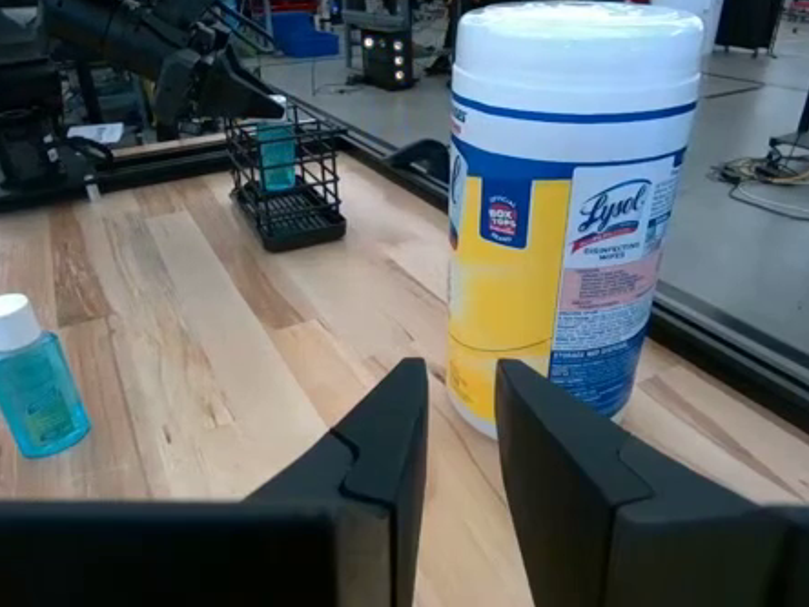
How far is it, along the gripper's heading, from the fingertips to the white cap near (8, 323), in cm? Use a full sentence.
The along-axis distance from the fingertips to the white cap near (8, 323) works out to 16.1 cm.
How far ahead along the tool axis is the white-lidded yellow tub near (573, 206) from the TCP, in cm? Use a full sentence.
The forward offset of the white-lidded yellow tub near (573, 206) from the gripper's fingertips along the gripper's pointing direction is 14.4 cm.
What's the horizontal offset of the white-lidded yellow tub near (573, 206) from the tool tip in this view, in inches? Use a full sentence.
Taken left-right from the claw, the white-lidded yellow tub near (573, 206) is located 2.3 in right.
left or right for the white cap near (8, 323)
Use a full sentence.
The lateral correction needed for the white cap near (8, 323) is to the left.
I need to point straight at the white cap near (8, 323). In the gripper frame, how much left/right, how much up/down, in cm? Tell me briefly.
Shift 20.3 cm left and 6.3 cm down.
